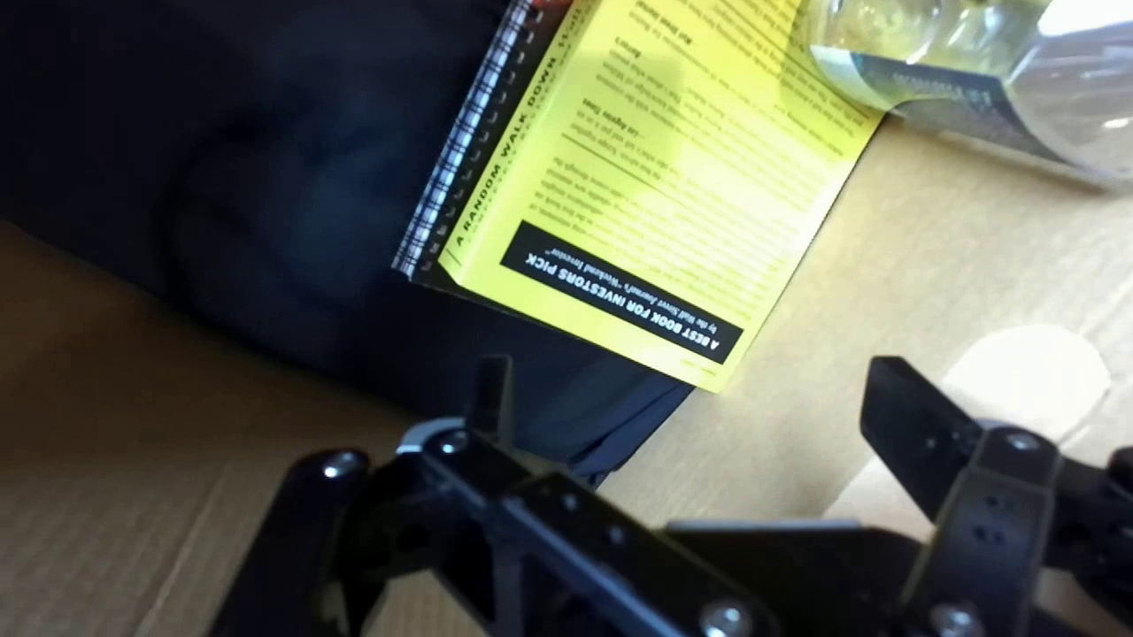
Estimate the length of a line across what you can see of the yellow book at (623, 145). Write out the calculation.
Physical span: about 16.7 cm
Opposite edges: (476, 80), (816, 231)
Span in the image = sqrt((816 - 476)^2 + (231 - 80)^2) = 372 px
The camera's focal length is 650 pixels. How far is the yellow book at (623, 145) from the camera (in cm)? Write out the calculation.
Depth = focal length * physical span / span in the image = 650 * 16.7 / 372 = 29.2 cm
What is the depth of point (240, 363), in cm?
31.6
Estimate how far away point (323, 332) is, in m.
0.31
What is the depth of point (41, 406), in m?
0.24
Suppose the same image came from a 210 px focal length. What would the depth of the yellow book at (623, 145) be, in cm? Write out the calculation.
Depth = focal length * physical span / span in the image = 210 * 16.7 / 372 = 9.4 cm
